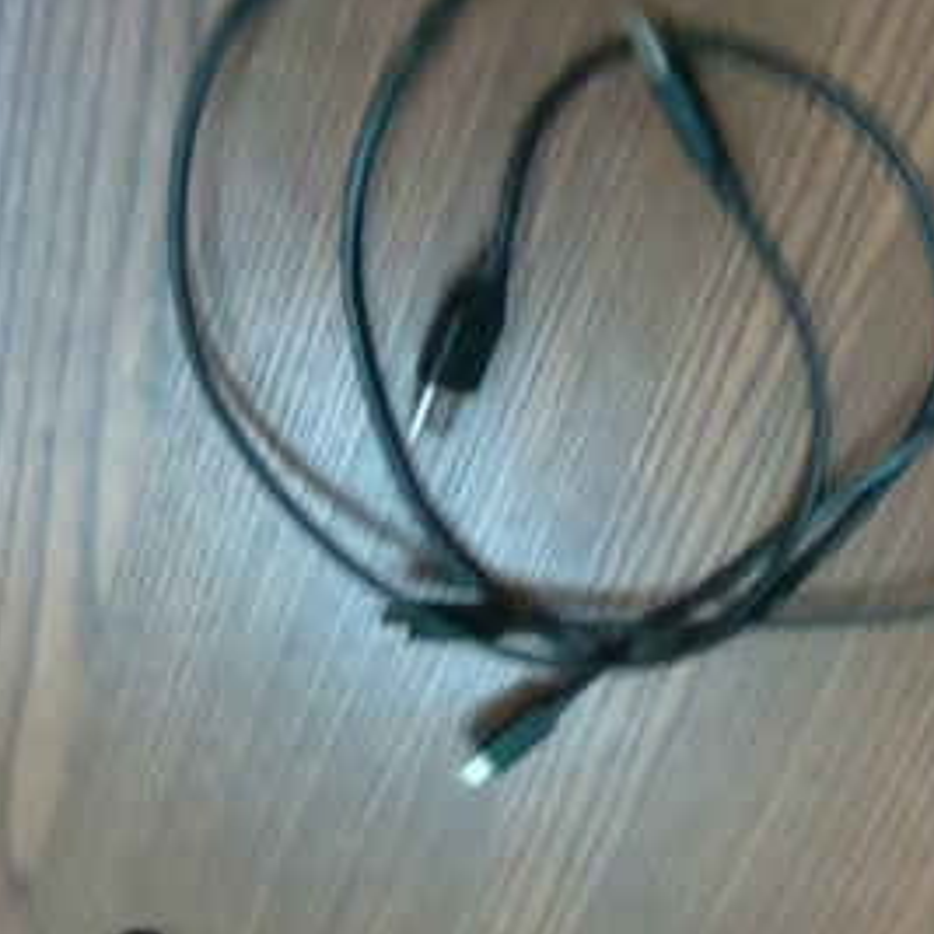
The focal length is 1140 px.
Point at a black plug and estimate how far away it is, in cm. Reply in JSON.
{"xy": [473, 306], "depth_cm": 28.3}
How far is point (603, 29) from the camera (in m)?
0.264
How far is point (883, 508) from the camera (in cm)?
32.3
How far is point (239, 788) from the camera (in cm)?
32.8
